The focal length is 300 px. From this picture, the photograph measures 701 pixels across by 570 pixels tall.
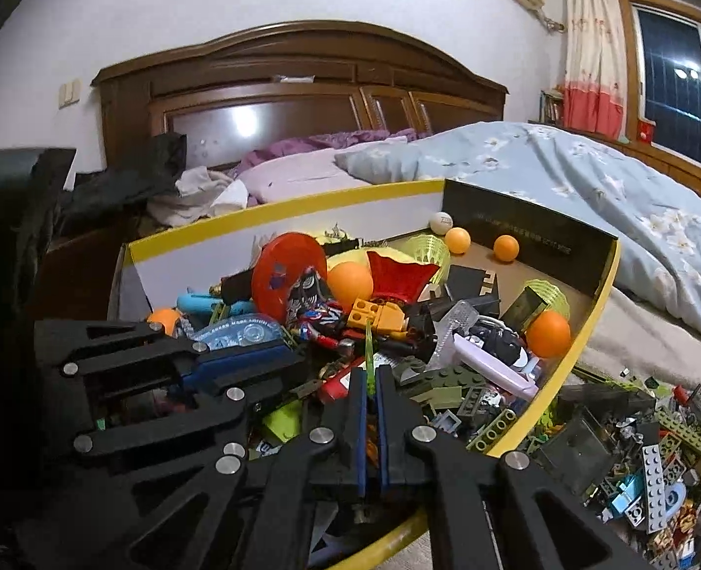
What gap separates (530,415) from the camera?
0.091 metres

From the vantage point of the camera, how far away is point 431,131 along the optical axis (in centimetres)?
116.8

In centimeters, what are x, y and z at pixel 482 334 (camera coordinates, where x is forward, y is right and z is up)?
(16.1, 7.6, -2.8)

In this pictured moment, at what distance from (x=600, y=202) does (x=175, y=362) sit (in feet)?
2.239

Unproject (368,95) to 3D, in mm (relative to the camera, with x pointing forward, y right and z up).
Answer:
(1012, 62, 741)

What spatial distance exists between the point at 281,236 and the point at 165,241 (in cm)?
16.9

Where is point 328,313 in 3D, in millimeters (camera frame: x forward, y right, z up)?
(171, -12, -16)

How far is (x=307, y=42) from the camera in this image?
0.841 metres

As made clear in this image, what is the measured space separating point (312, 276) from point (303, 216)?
0.196 m

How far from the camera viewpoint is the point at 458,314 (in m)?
0.184

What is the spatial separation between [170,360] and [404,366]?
111 mm

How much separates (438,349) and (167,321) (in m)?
0.194

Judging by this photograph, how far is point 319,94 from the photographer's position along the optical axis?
3.005 feet

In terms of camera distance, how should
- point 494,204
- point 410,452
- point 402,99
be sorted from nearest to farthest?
1. point 410,452
2. point 494,204
3. point 402,99

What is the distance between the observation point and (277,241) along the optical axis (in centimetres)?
19.4

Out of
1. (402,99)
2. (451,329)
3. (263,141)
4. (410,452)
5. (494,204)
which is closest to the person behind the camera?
(410,452)

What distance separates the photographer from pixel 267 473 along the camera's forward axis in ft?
0.217

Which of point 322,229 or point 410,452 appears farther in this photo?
point 322,229

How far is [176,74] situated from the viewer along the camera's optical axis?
0.666 m

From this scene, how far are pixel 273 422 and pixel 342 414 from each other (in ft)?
0.194

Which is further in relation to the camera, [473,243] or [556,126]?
[556,126]

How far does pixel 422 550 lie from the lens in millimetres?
110

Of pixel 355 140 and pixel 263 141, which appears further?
pixel 355 140
